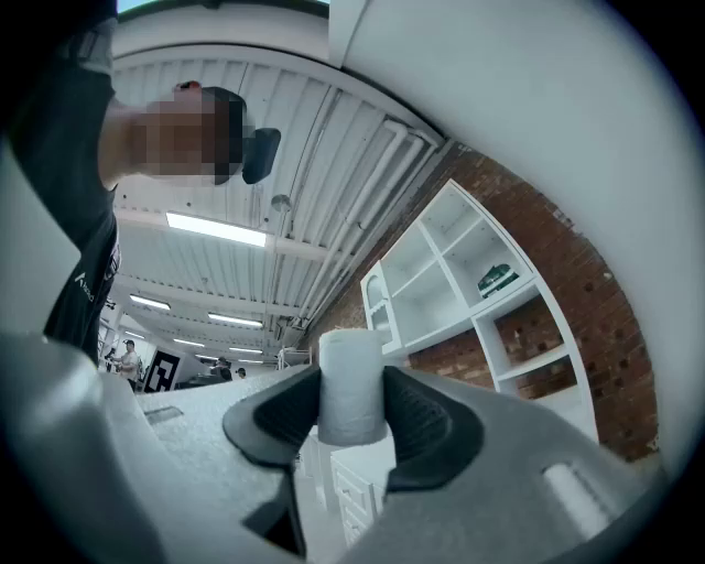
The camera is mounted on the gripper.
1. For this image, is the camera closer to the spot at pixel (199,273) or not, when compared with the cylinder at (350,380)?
no
